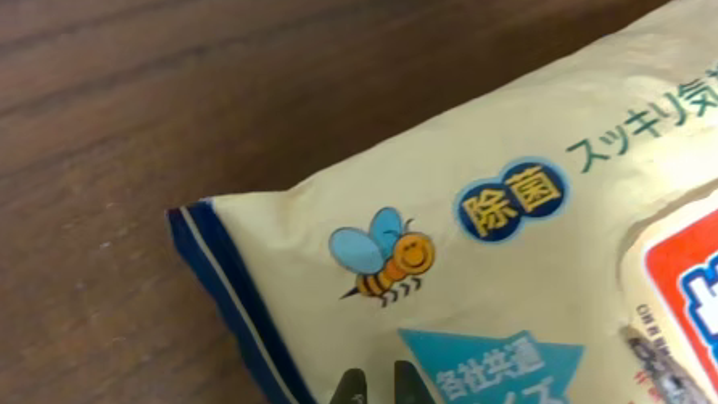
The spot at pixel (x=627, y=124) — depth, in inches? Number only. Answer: 3.6
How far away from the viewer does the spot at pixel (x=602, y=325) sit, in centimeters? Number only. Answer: 8.6
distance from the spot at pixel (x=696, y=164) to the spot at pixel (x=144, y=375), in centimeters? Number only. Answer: 12.4
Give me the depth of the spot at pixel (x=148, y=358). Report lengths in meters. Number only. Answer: 0.123
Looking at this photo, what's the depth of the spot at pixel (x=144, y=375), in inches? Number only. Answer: 4.8
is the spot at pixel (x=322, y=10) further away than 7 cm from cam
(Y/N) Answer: Y
